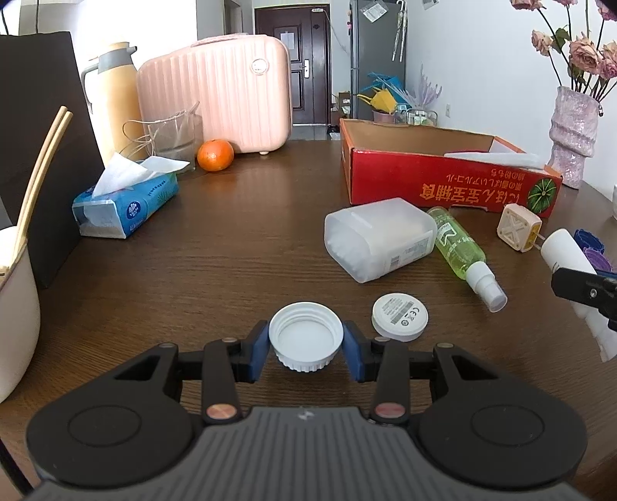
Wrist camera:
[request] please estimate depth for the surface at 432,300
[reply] 0.215 m
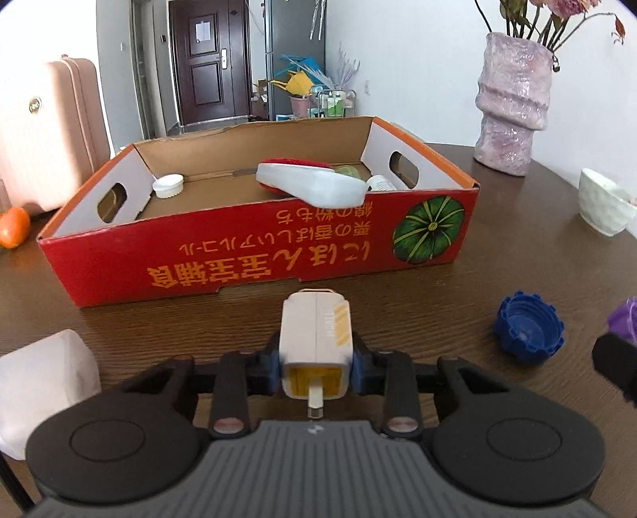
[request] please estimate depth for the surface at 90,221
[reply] 0.209 m
